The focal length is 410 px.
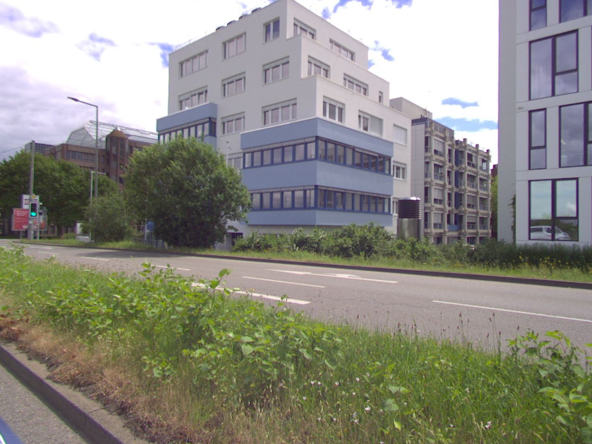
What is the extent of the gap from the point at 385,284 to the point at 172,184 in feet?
47.6

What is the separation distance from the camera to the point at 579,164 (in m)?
18.8

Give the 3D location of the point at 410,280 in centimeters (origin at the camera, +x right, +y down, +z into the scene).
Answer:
(291, 145, 1031)

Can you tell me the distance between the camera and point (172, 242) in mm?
22122

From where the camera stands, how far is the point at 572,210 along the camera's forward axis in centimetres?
1920

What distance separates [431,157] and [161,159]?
44.8 m

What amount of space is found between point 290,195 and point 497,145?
52.4 ft

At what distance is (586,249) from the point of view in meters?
18.0

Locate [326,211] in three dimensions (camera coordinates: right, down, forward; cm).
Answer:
(239, -76, 3154)

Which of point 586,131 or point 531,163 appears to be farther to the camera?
point 531,163

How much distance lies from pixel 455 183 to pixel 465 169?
283 centimetres

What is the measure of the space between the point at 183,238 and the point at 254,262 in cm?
721

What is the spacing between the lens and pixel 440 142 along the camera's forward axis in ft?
197

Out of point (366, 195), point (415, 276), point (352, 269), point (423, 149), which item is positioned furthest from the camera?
point (423, 149)

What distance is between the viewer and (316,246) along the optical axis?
77.3 ft

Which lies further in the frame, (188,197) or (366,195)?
(366,195)

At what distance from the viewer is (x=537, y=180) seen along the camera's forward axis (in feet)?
66.3

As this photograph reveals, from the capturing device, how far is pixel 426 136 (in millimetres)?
57153

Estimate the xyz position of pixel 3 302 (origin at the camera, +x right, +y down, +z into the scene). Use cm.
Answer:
(-430, 115, 623)

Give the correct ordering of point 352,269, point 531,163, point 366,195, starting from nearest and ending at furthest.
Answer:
point 352,269
point 531,163
point 366,195

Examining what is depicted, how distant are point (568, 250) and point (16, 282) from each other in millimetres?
20583

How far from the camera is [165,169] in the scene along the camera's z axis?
24.2 metres

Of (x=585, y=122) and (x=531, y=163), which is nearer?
(x=585, y=122)
